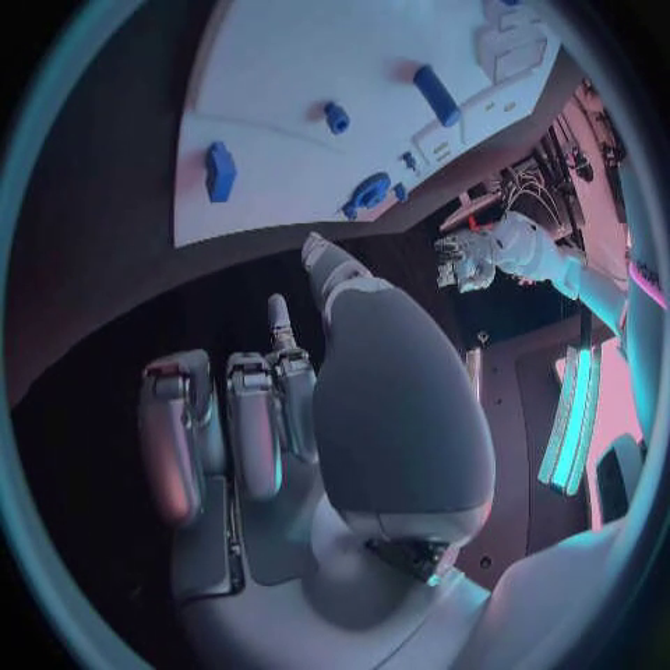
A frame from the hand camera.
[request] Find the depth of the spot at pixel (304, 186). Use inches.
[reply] 6.8 inches
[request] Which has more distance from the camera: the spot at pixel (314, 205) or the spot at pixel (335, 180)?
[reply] the spot at pixel (314, 205)
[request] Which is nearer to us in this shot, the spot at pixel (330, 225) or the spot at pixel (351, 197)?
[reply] the spot at pixel (351, 197)
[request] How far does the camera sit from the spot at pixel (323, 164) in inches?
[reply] 5.9 inches
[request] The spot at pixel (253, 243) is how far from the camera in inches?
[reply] 9.2 inches
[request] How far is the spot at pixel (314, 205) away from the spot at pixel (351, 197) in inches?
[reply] 2.4 inches
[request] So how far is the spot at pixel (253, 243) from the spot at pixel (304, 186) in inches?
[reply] 4.0 inches
